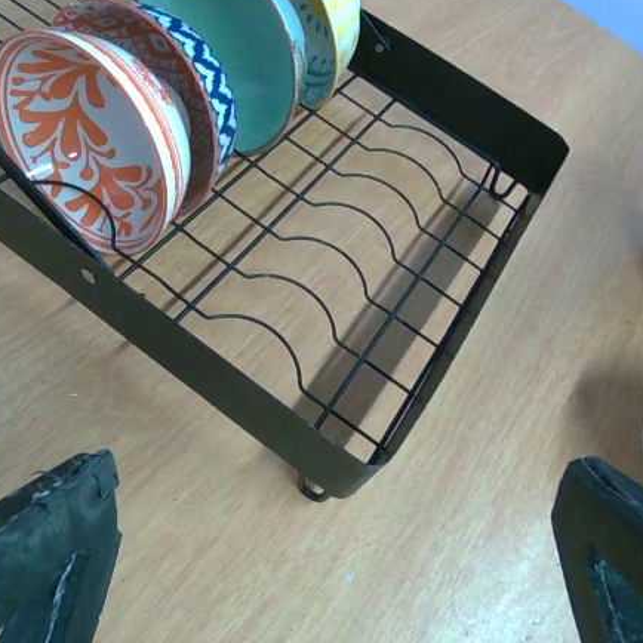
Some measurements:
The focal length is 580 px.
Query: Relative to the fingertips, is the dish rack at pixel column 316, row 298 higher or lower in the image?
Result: higher
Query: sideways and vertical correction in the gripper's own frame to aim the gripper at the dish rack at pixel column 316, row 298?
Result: left: 0.6 inches, then down: 3.5 inches
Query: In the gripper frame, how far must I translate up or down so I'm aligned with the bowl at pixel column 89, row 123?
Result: up: 0.4 inches
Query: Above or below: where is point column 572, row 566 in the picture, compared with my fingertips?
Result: below
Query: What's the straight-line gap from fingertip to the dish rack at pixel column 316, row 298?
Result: approximately 10.0 inches
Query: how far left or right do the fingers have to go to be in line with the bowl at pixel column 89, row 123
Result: left: 5.5 inches
